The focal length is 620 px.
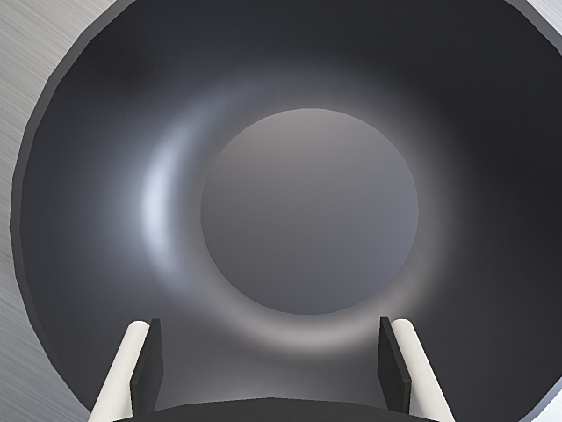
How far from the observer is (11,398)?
0.252 m

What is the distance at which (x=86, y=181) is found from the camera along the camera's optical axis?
0.646ft

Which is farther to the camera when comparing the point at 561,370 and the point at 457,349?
the point at 457,349

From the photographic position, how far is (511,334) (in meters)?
0.210

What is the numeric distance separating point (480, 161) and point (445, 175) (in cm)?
1.3

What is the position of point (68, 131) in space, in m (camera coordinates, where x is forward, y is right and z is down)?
(0.183, -0.063, -0.024)

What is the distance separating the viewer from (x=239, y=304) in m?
0.232

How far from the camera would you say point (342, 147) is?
0.699ft

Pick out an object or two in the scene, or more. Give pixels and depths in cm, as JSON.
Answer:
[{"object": "bowl", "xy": [320, 200], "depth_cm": 21.9}]

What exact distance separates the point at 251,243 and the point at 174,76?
0.066 metres

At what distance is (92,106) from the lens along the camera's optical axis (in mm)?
184

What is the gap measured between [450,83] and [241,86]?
6.7 cm

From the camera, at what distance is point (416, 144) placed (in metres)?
0.212

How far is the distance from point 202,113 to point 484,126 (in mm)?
92

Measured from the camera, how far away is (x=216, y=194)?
0.219 meters

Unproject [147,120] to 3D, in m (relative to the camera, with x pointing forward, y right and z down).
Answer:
(0.200, -0.043, -0.029)
